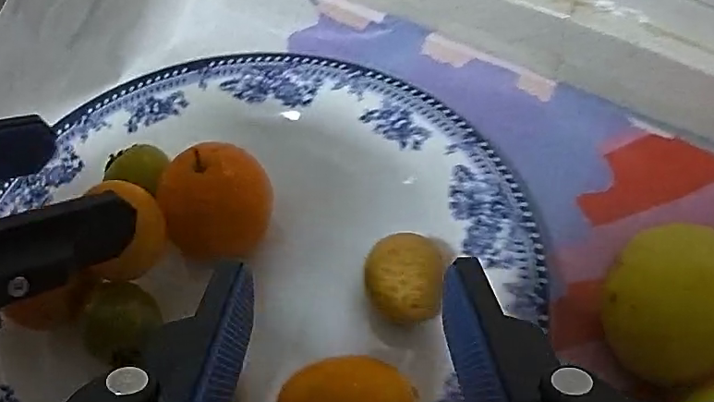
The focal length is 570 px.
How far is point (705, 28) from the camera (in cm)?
19.1
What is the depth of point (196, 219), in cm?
17.6
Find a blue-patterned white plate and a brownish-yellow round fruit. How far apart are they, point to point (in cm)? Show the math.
Blue-patterned white plate: at (362, 157), depth ≈ 21.9 cm
Brownish-yellow round fruit: at (403, 266), depth ≈ 16.3 cm
Offset across the image ≈ 3.1 cm
Depth offset = 21.9 - 16.3 = 5.6 cm
Straight-line distance = √(offset across the image² + depth offset²) = √(3.1² + 5.6²) = 6.4 cm
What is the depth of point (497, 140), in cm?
22.0
